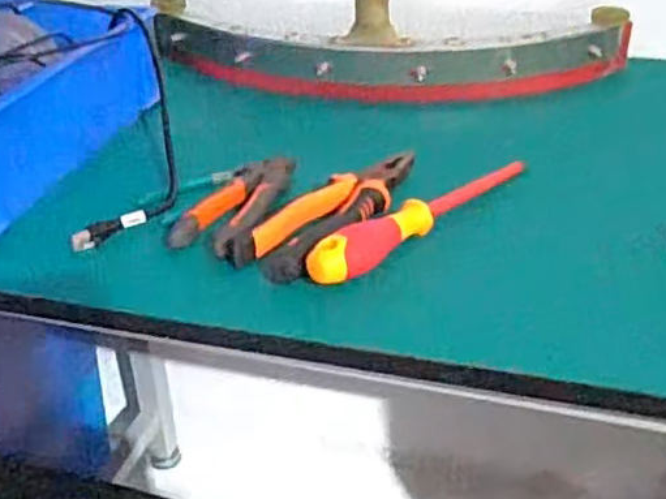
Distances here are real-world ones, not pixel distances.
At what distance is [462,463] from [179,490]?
48.0 cm

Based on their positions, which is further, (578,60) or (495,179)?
(578,60)

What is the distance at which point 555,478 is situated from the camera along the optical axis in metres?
1.30

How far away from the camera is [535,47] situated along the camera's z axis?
2.720 feet

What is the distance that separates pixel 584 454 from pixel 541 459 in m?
0.07

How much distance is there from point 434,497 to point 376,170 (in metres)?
0.89

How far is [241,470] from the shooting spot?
1.42m

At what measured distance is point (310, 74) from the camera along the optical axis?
0.82 metres

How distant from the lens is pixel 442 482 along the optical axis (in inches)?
55.11

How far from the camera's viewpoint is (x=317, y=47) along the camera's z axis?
32.06 inches

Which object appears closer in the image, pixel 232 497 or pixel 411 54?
pixel 411 54

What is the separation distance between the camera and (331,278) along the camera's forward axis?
1.735 ft

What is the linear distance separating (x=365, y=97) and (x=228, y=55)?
15.3 centimetres

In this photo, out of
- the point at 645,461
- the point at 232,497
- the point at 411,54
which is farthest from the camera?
the point at 232,497

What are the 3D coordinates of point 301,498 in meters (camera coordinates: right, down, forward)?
(-0.051, 0.410, 1.342)

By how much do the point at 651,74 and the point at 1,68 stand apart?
632mm

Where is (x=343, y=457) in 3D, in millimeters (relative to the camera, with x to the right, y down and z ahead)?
(19, 370, 1441)

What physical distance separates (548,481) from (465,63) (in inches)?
30.79

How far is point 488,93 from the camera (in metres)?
0.82

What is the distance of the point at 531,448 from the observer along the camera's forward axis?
4.400 ft

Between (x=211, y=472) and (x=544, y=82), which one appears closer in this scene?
(x=544, y=82)

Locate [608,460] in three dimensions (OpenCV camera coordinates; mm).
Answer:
(428, 328, 1252)

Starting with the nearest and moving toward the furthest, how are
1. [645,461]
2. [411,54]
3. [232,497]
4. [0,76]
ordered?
[0,76], [411,54], [645,461], [232,497]
